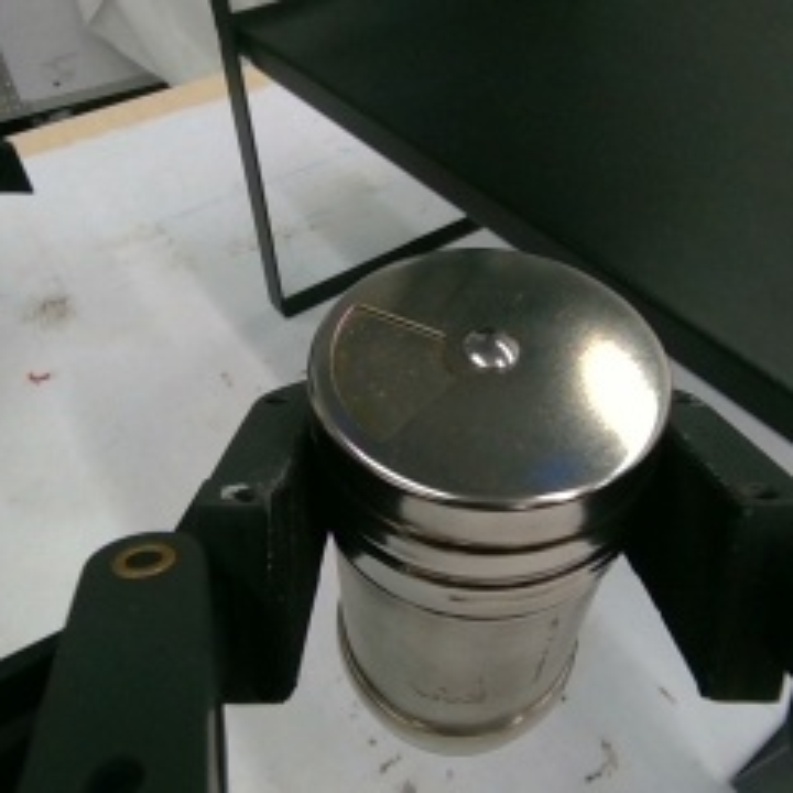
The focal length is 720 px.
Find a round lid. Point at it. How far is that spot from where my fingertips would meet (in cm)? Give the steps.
Where the fingertips would meet: pixel (462, 436), depth ≈ 11.2 cm
Round lid: pixel (490, 368), depth ≈ 7.4 cm
Ahead = object depth − fingertip depth = 7.4 − 11.2 = -3.8 cm
Right of the fingertips ≈ 0.0 cm
Down from the fingertips ≈ -0.9 cm
Distance = √(ahead² + right² + down²) = √((-3.8)² + 0.0² + (-0.9)²) = 3.9 cm
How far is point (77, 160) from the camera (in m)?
0.505
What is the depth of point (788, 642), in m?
0.071
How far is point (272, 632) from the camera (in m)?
0.070
